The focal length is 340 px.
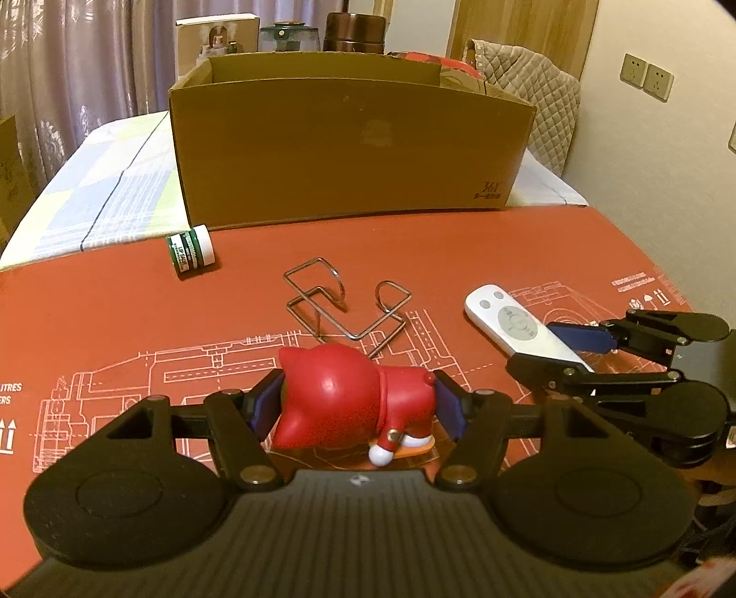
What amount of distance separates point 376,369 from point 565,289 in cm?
23.5

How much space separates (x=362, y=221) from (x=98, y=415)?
26.5cm

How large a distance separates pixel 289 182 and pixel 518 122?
226mm

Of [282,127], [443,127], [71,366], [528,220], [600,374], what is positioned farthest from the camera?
[528,220]

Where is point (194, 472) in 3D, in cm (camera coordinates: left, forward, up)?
(3.3, 5.6, -3.6)

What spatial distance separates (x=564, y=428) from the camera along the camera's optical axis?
0.234ft

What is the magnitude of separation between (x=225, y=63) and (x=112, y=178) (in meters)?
0.20

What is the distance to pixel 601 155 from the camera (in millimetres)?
759

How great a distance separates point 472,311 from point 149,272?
24.5cm

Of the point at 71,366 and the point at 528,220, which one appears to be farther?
the point at 528,220

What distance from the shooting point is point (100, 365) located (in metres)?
0.17

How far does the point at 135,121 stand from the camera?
49.1cm

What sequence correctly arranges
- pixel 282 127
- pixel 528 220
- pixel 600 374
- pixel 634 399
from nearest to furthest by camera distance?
pixel 634 399
pixel 600 374
pixel 282 127
pixel 528 220

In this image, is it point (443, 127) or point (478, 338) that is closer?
point (478, 338)

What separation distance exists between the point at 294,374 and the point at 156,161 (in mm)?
400

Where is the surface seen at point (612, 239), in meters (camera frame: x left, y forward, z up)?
(-0.338, 0.364, 0.071)

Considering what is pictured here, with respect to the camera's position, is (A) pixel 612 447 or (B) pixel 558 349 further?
(B) pixel 558 349

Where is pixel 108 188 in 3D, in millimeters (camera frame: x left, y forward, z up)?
(301, 317, 125)

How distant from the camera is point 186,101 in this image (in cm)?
19.5

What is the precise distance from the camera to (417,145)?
0.907 feet

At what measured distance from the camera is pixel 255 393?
10.9 cm

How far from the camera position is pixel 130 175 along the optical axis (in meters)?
0.34

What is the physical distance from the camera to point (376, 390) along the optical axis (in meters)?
0.12
